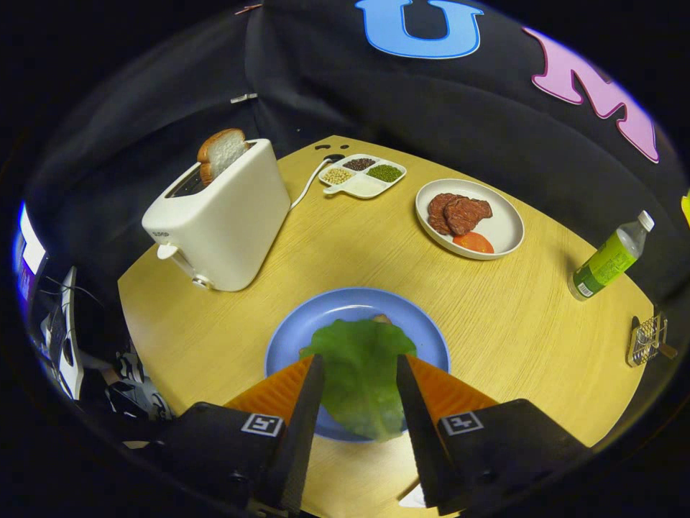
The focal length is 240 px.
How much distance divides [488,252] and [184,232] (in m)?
0.409

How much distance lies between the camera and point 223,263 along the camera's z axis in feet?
0.908

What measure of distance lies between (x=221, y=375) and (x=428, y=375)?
280 millimetres

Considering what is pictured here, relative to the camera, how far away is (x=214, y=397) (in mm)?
228

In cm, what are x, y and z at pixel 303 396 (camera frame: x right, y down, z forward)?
(-2.1, 7.2, 9.0)

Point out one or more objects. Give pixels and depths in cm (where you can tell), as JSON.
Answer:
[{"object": "wooden table", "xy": [343, 244], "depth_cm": 36.9}, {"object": "white plate", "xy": [504, 230], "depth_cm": 34.5}, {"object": "blue plate", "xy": [299, 324], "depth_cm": 27.0}, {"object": "bottle", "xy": [609, 259]}, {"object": "toaster", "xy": [221, 216], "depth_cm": 24.7}]

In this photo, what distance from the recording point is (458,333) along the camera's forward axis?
26.0 cm

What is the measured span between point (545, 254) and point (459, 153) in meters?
0.350

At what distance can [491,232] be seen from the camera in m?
0.346

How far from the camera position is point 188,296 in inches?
13.23

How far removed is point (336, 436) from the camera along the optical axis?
178mm

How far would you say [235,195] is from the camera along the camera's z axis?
264mm

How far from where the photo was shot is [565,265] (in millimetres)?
291

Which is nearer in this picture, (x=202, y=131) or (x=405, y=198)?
(x=405, y=198)

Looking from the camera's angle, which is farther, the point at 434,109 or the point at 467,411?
the point at 434,109

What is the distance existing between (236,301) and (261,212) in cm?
15.6

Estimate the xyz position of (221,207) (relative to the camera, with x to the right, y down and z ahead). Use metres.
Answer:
(-0.145, -0.069, 0.242)

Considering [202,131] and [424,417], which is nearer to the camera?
[424,417]
